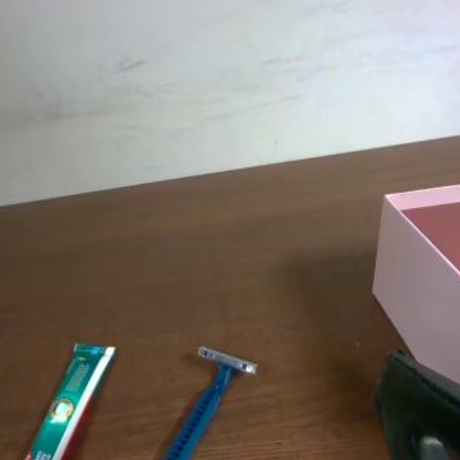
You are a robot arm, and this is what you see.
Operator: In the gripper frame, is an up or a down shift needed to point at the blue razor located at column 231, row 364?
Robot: down
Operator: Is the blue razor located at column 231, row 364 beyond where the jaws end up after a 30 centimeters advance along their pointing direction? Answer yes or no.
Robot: no
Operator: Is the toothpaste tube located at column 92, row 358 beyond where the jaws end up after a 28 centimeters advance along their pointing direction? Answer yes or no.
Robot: no
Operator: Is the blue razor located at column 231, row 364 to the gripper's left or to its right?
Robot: right
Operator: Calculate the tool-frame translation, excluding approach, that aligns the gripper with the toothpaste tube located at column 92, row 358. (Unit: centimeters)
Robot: 6.7 to the left, 16.0 down
